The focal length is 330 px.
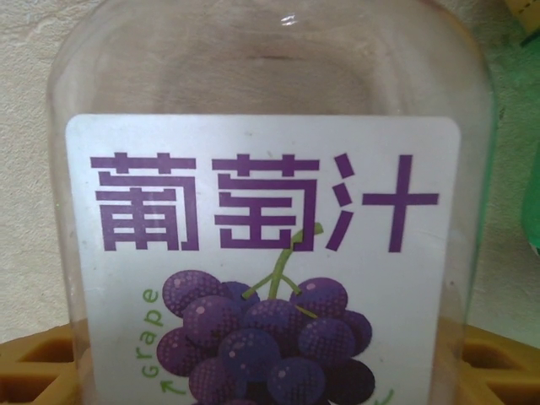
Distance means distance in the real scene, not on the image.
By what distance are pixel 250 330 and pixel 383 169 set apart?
3.2cm

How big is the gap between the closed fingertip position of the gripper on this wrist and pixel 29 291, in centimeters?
7.0

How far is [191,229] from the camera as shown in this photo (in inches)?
2.00

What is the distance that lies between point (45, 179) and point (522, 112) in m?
0.123

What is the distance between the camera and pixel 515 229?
0.088m

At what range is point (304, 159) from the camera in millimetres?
49

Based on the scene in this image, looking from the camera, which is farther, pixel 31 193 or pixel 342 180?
pixel 31 193

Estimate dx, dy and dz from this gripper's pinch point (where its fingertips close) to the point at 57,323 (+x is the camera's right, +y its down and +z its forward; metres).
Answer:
(-0.062, 0.002, 0.003)

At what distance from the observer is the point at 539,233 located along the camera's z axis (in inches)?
3.10

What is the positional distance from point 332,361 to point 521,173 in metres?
0.072

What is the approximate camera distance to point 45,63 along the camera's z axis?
0.269 ft

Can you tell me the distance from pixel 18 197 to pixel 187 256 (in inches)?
2.66

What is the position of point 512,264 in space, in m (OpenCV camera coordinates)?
(0.067, 0.018, 0.091)

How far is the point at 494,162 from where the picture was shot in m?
0.085

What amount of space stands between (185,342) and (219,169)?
2.8 centimetres

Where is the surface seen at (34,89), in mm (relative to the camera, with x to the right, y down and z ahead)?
(-59, -28, 83)

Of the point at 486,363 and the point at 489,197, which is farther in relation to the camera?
the point at 489,197

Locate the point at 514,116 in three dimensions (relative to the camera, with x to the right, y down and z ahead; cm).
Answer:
(6.1, -2.1, 8.2)

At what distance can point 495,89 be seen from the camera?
8.1 cm

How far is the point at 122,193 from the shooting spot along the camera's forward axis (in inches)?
1.96

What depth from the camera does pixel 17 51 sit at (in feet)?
0.268

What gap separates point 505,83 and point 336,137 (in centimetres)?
6.1

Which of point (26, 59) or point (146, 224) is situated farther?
point (26, 59)

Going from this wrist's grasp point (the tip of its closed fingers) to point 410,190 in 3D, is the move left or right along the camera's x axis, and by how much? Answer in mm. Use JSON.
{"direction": "right", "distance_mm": 21}
